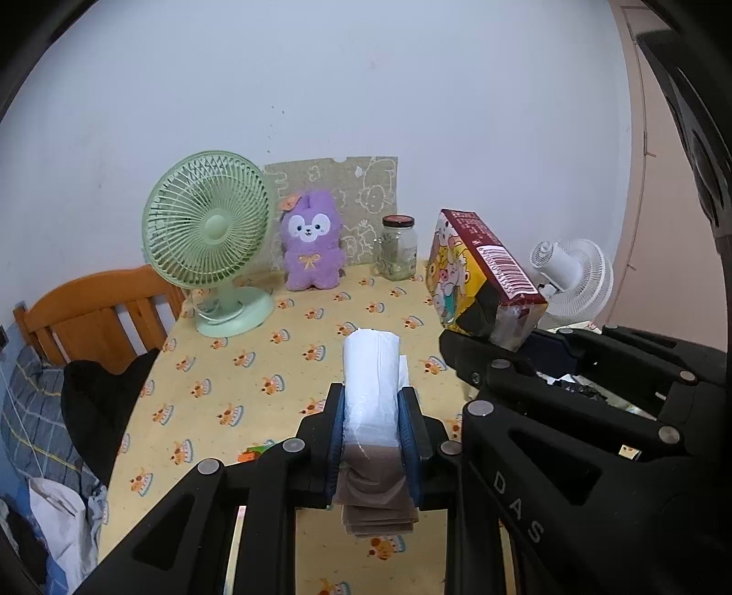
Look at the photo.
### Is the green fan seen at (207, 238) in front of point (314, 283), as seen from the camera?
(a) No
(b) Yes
b

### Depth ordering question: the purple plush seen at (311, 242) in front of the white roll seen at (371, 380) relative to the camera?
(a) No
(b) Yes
a

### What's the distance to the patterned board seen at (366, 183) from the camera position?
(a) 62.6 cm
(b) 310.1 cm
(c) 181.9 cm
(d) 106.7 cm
a

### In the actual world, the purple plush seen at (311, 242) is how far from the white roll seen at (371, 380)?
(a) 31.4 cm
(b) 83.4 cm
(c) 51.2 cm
c

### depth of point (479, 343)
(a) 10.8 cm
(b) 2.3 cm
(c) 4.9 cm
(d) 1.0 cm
a

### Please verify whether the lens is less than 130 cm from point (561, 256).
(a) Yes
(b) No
a

